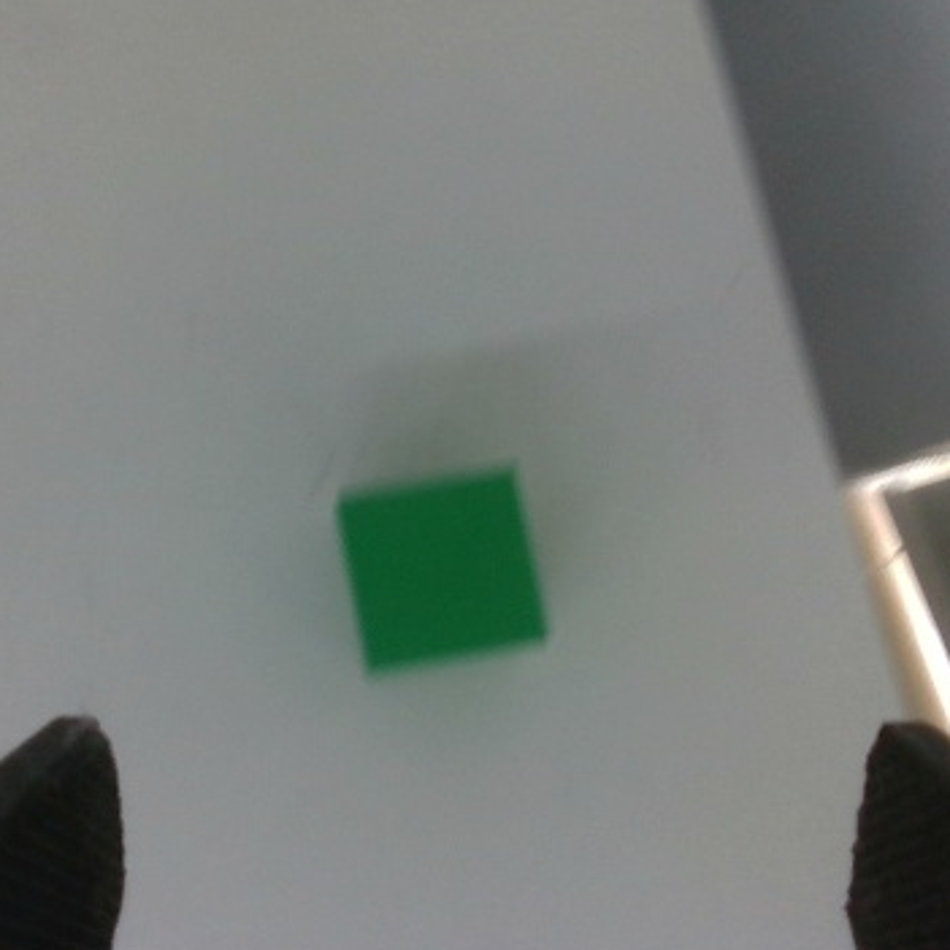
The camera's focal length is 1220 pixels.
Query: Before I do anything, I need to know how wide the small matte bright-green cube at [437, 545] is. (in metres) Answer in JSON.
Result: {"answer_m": 0.05}
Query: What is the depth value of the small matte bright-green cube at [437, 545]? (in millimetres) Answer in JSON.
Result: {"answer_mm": 319}
